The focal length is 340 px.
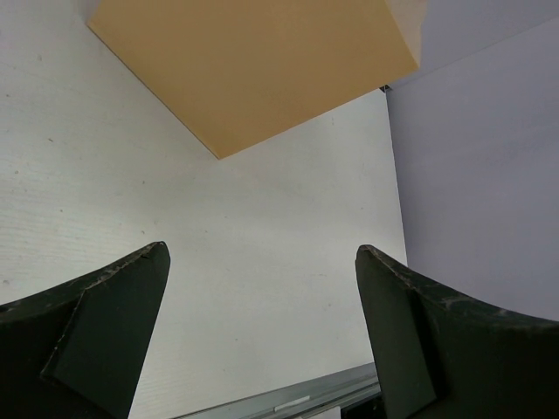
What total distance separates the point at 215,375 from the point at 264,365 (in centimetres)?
7.9

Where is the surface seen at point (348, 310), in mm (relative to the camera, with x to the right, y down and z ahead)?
(135, 173, 609)

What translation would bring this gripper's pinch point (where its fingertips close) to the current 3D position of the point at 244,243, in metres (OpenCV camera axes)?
(-0.034, 0.025, 0.315)

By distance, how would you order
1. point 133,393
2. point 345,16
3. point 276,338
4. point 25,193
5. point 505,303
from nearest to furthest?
point 133,393, point 345,16, point 25,193, point 276,338, point 505,303

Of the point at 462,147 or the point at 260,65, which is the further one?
the point at 462,147

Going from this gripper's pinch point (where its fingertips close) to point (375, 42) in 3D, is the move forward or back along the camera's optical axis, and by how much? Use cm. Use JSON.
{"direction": "forward", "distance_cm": 12.6}

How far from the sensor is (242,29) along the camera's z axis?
0.305 metres

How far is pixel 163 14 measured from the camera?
32.0 cm

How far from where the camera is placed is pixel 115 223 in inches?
13.63

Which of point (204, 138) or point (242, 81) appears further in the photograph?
point (204, 138)

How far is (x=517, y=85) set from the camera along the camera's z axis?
30.33 inches

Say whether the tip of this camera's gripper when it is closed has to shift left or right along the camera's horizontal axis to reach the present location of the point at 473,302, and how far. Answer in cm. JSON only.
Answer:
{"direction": "right", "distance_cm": 5.5}

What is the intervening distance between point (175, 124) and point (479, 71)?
78.7 cm

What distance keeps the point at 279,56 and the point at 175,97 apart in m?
0.147

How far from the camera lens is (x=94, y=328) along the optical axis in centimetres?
9.1

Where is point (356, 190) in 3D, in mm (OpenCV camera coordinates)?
(174, -46, 714)

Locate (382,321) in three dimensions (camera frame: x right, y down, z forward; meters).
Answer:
(0.036, 0.036, 0.114)

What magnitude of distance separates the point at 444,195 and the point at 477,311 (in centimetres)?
85.8

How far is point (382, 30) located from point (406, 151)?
2.360 feet

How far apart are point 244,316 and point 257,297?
3.3 cm

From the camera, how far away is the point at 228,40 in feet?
1.043

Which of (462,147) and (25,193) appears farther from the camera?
(462,147)

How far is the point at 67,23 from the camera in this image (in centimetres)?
34.8

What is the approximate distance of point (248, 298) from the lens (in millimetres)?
451

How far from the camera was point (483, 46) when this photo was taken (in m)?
0.826

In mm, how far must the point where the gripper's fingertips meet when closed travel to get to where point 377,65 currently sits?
220

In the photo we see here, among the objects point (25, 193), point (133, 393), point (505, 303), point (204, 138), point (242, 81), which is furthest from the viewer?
point (505, 303)
